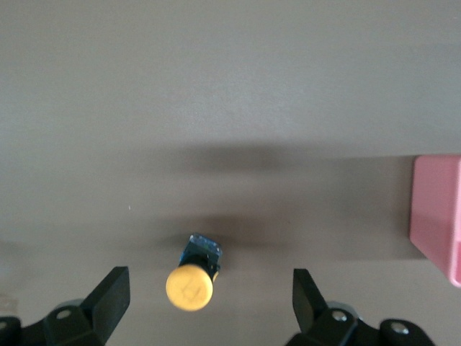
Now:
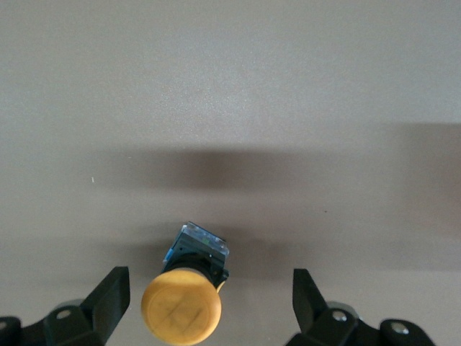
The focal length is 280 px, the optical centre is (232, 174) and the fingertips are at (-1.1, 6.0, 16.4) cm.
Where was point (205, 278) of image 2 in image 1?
[203, 270]
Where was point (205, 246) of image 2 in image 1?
[205, 250]
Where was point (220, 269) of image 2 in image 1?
[215, 264]
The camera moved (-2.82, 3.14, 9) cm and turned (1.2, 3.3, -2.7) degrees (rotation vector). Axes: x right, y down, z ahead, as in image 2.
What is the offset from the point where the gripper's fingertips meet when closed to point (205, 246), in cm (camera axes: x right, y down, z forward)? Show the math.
In image 1: (205, 250)
Lens distortion: small
Without the rotation = (205, 250) rotated by (-1.2, -3.3, 2.7) degrees = (185, 255)
Parallax in x = 185 - 205 = -20 px
Pixels from centre = 185 - 232 = -47 px
Depth = (focal length * move right - pixels from centre * move ahead) / parallax = (280 * (-2.82) - (-47) * 9) / (-20) = (-789.6 - (-423)) / (-20) = -366.6 / (-20) = 18.3 cm
Right of the camera = (x - centre x) * depth / focal length = (205 - 232) * 18.3 / 280 = -1.8 cm
Down from the camera = (y - centre y) * depth / focal length = (246 - 174) * 18.3 / 280 = 4.7 cm
Offset = (right, down, depth) - fingertips = (-1.8, 4.7, 18.3) - (-1.1, 6.0, 16.4) = (-0.7, -1.3, 1.9) cm
Would the fingertips close on that exact spot? no
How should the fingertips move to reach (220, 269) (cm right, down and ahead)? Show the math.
In image 1: (215, 264)
Lens distortion: small
Without the rotation = (215, 264) rotated by (-1.2, -3.3, 2.7) degrees = (194, 270)
Parallax in x = 194 - 220 = -26 px
Pixels from centre = 194 - 232 = -38 px
Depth = (focal length * move right - pixels from centre * move ahead) / parallax = (280 * (-2.82) - (-38) * 9) / (-26) = (-789.6 - (-342)) / (-26) = -447.6 / (-26) = 17.2 cm
Right of the camera = (x - centre x) * depth / focal length = (220 - 232) * 17.2 / 280 = -0.7 cm
Down from the camera = (y - centre y) * depth / focal length = (269 - 174) * 17.2 / 280 = 5.8 cm
Offset = (right, down, depth) - fingertips = (-0.7, 5.8, 17.2) - (-1.1, 6.0, 16.4) = (0.4, -0.2, 0.8) cm
Would the fingertips close on that exact spot? maybe
